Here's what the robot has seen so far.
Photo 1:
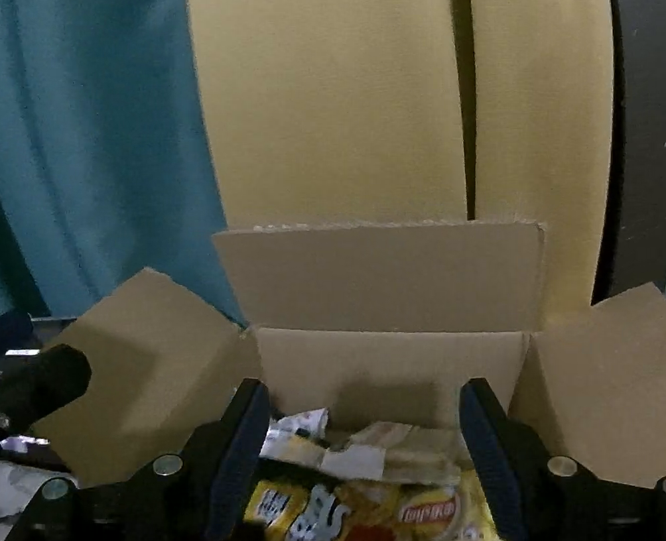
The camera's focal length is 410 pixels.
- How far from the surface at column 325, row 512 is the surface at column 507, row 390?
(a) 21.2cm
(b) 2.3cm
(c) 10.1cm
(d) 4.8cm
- a
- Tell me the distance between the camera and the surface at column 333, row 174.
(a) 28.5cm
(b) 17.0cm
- a
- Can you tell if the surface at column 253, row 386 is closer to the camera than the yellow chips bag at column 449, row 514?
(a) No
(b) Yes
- b
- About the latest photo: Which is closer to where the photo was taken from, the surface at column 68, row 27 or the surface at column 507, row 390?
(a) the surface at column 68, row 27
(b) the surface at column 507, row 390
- a
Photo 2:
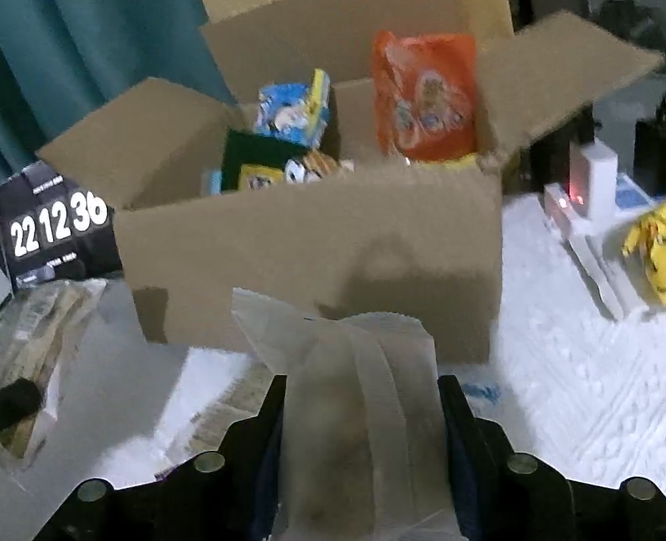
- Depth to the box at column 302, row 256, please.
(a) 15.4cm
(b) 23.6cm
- b
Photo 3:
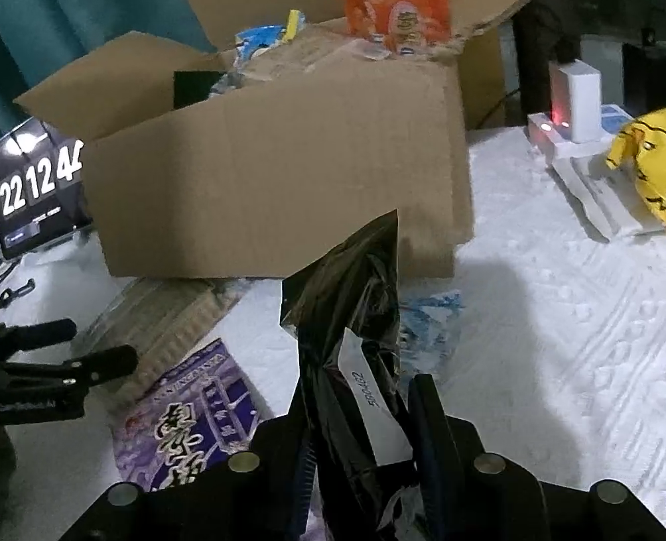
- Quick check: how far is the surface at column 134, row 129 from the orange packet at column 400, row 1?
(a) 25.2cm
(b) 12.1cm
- a
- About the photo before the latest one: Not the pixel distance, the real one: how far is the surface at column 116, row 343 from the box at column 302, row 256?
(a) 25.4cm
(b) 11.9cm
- a
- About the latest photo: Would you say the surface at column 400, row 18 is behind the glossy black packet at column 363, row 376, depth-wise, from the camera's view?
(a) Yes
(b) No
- a
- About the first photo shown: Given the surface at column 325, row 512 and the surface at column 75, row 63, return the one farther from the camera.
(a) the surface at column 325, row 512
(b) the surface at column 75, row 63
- b
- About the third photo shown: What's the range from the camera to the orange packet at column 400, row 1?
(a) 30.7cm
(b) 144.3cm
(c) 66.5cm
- a
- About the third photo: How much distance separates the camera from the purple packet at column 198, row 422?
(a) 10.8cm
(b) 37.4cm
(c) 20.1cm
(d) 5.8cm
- c
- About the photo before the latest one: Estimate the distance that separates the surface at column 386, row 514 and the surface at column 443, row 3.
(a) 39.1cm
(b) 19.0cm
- a
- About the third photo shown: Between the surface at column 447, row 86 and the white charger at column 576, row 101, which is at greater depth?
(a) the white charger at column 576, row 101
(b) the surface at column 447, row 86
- a
